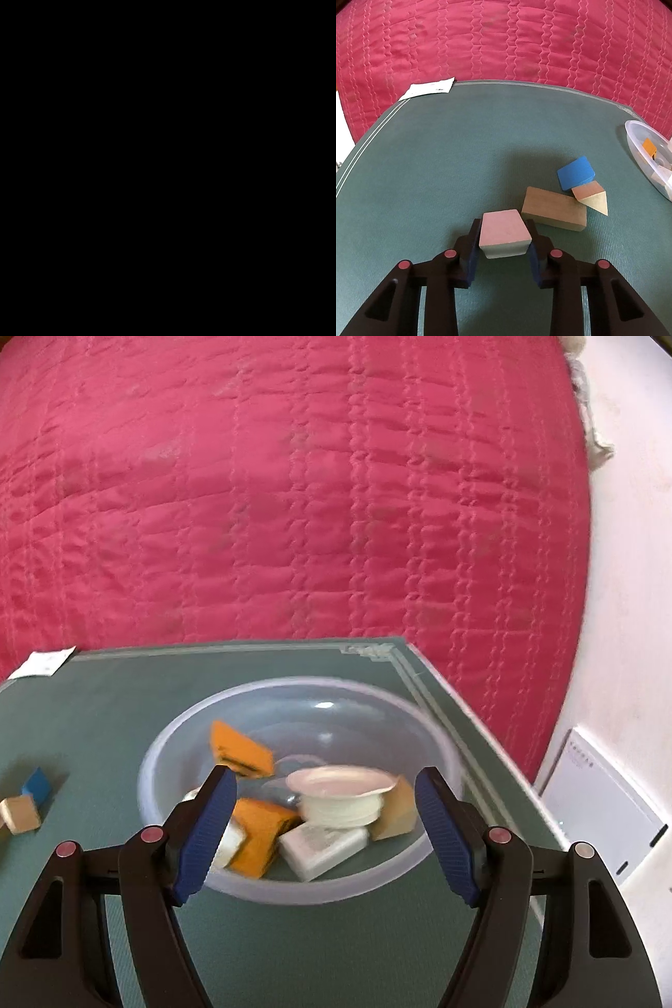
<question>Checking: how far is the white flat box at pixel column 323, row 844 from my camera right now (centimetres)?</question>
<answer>15.6 cm</answer>
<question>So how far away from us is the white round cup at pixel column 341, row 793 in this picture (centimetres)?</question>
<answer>17.1 cm</answer>
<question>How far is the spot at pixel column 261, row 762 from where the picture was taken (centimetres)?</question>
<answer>23.3 cm</answer>
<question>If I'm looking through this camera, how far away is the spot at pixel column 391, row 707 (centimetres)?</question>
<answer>28.1 cm</answer>
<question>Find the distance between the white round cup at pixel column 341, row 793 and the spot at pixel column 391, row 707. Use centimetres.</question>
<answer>12.5 cm</answer>
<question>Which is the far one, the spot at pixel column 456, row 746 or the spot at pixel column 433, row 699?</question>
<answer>the spot at pixel column 433, row 699</answer>
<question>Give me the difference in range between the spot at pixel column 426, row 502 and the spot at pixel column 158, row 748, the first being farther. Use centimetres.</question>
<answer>27.3 cm</answer>
